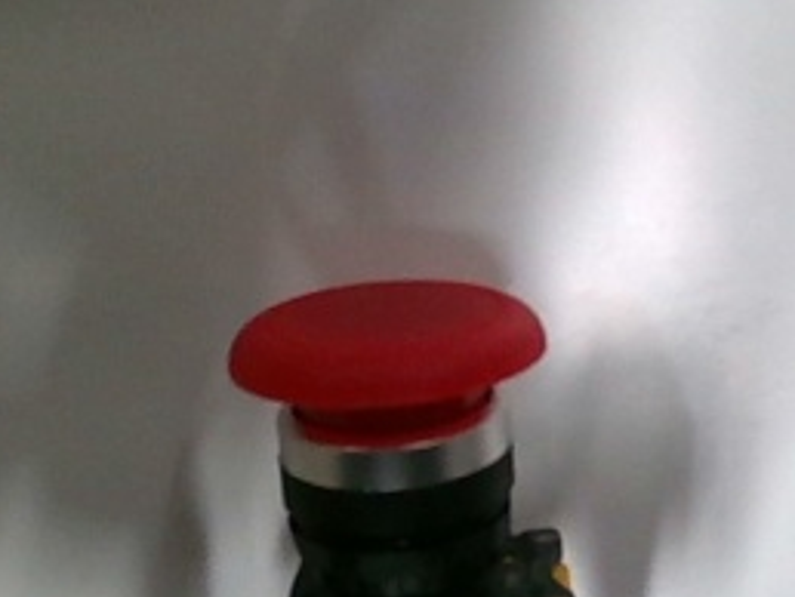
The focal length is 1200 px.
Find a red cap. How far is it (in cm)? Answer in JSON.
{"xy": [374, 361], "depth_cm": 14.1}
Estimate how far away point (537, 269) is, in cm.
17.1
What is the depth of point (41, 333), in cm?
16.9
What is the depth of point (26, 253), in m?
0.167
